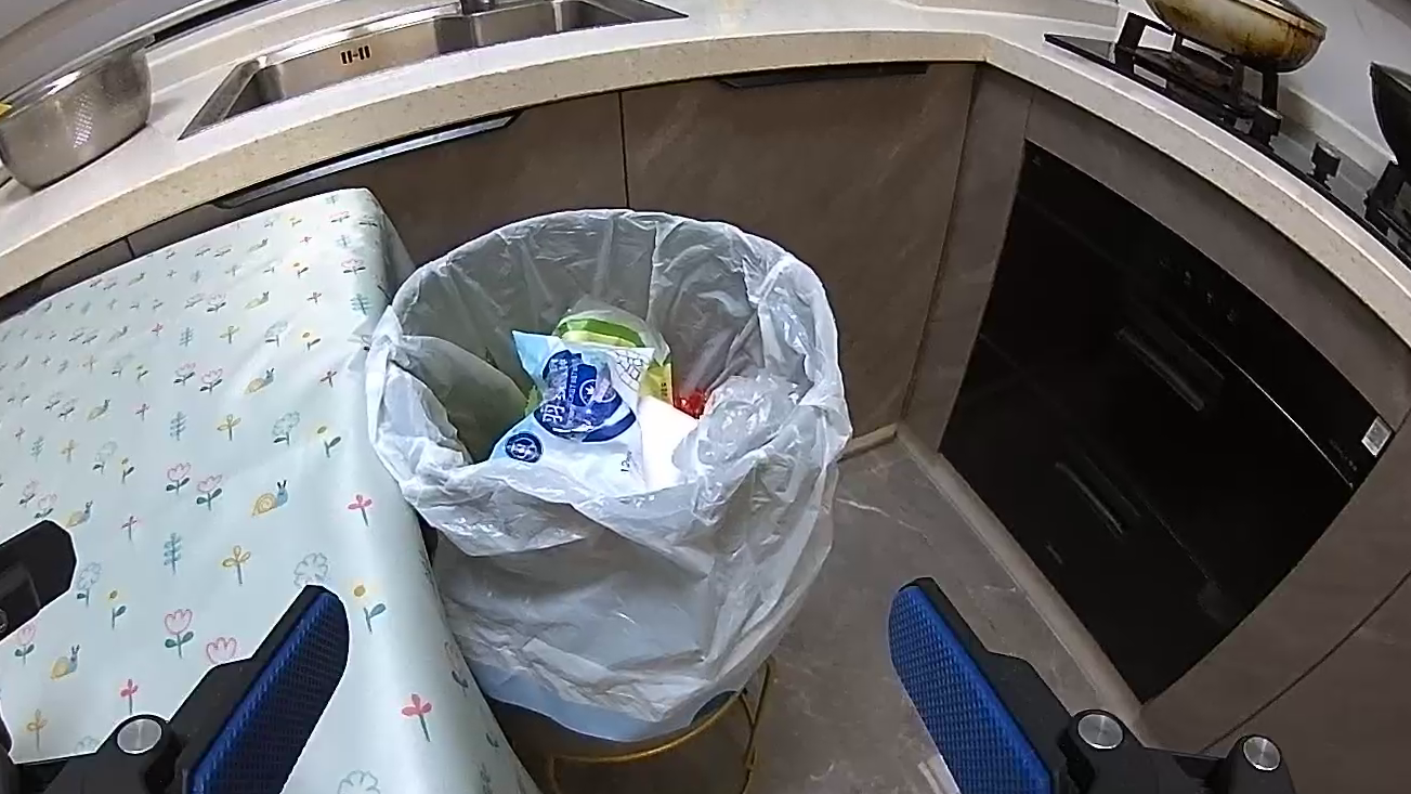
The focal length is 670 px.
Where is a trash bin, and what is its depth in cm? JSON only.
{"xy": [605, 613], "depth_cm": 29.8}
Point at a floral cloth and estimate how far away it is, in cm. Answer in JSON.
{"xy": [172, 407], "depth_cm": 33.6}
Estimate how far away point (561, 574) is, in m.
0.291
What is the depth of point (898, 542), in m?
1.077
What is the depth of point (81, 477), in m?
0.300
